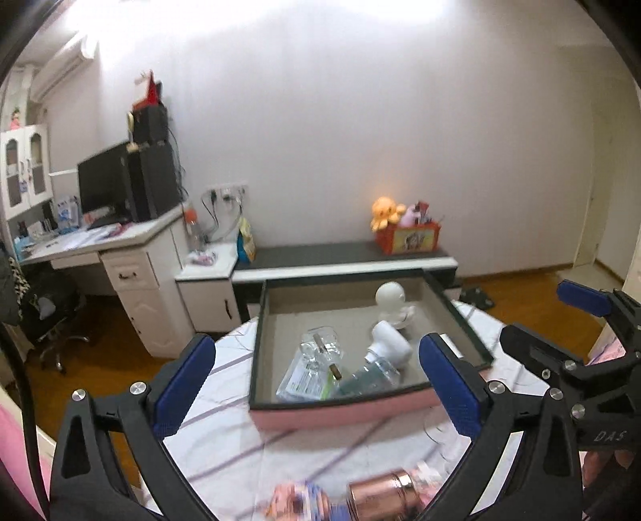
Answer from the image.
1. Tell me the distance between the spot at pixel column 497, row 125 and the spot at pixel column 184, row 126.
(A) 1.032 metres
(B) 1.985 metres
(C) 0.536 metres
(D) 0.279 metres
(B)
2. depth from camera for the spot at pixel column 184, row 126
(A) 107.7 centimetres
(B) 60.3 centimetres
(A)
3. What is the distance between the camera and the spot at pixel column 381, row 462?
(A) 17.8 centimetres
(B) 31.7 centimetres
(A)
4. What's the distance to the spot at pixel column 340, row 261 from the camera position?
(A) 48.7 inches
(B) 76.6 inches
(A)
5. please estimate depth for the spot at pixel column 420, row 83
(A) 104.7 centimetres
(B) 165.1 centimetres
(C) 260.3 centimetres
(A)
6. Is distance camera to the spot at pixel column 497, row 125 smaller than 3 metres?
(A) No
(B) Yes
(B)
